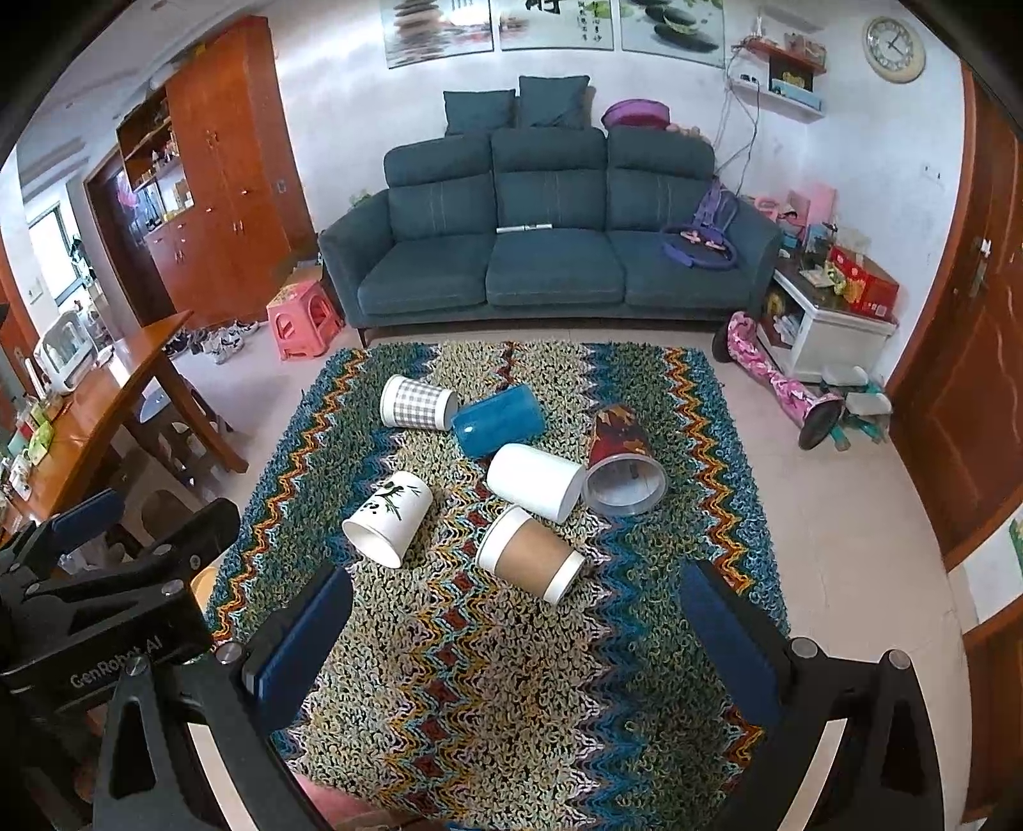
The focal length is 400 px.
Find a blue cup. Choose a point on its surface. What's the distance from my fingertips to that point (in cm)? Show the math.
Where the fingertips would meet: pixel (520, 560), depth ≈ 12.9 cm
Blue cup: pixel (499, 422), depth ≈ 44.4 cm
Forward = object depth − fingertip depth = 44.4 − 12.9 = 31.5 cm
Right of the fingertips ≈ -2.1 cm
Down from the fingertips ≈ -6.8 cm
Straight-line distance = √(forward² + right² + down²) = √(31.5² + (-2.1)² + (-6.8)²) = 32.3 cm
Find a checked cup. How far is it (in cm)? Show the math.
Pixel: (417, 403)
Edge pixels: (412, 428), (425, 382)
Apparent span = √((425 − 412)² + (428 − 382)²) = 48 px
True span ≈ 5.9 cm
Distance = focal length × true span ÷ apparent span = 400 × 5.9 ÷ 48 = 49.2 cm
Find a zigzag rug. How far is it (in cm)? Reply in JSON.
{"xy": [499, 672], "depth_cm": 31.1}
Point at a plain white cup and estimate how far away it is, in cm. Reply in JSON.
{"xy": [536, 481], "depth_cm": 38.5}
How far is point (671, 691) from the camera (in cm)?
28.3
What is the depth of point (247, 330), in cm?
209.4
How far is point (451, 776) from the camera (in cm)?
24.5
